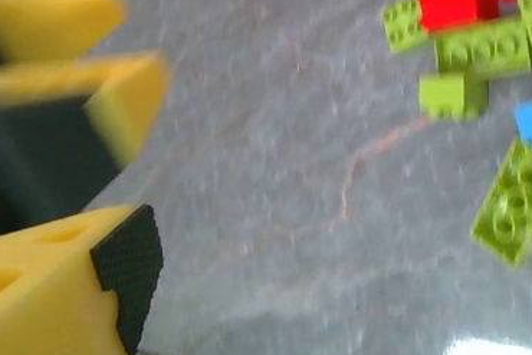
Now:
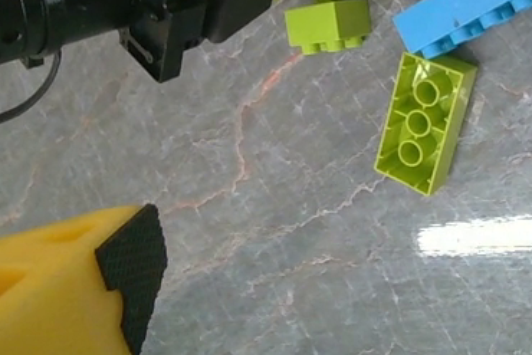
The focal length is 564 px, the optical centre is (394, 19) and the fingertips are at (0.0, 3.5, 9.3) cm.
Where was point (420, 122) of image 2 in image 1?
[517, 204]
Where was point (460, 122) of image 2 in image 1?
out of view
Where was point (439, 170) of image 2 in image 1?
[525, 249]
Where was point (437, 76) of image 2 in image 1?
out of view
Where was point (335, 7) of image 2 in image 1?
[464, 91]
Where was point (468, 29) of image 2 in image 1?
out of view
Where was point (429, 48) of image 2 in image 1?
out of view
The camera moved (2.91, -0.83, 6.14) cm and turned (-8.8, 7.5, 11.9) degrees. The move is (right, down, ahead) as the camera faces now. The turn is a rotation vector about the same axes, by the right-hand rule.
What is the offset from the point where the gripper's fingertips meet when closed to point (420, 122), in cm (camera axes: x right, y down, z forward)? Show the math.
Match in image 1: (517, 204)
Lens distortion: small
Without the rotation = (517, 204) rotated by (8.8, -7.5, -11.9) degrees = (464, 90)
Parallax in x = 464 - 420 = 44 px
Pixels from centre = 464 - 394 = 70 px
Depth = (focal length * move right - pixels from centre * move ahead) / parallax = (564 * 2.91 - 70 * 6.14) / 44 = (1641.24 - 429.8) / 44 = 1211.44 / 44 = 27.5 cm
Right of the camera = (x - centre x) * depth / focal length = (420 - 394) * 27.5 / 564 = 1.3 cm
Down from the camera = (y - centre y) * depth / focal length = (122 - 19) * 27.5 / 564 = 5.0 cm
From the fingertips = (right, down, depth) - fingertips = (1.3, 5.0, 27.5) - (0.0, 3.5, 9.3) = (1.3, 1.5, 18.2) cm
Would closing now pinch that exact spot? no
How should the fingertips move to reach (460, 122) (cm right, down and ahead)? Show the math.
Match in image 1: out of view, so can't triangulate
Depth ~ 27.2 cm
Right of the camera = (x - centre x) * depth / focal length = (460 - 394) * 27.2 / 564 = 3.2 cm
Down from the camera = (y - centre y) * depth / focal length = (122 - 19) * 27.2 / 564 = 5.0 cm
From the fingertips = (right, down, depth) - fingertips = (3.2, 5.0, 27.2) - (0.0, 3.5, 9.3) = (3.2, 1.5, 17.9) cm
Would closing now pinch that exact spot? no
